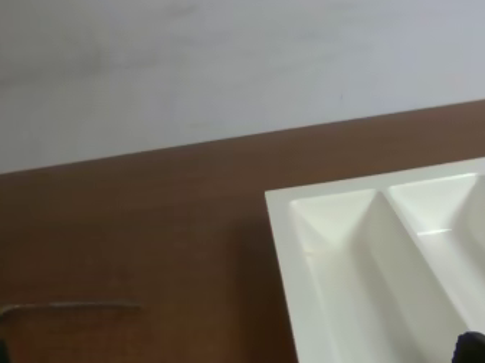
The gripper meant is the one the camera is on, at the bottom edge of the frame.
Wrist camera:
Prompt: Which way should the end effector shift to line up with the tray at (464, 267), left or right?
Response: right

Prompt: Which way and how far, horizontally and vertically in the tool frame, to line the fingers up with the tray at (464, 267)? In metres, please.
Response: 0.18 to the right / 0.14 down

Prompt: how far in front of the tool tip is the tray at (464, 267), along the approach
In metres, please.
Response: 0.23

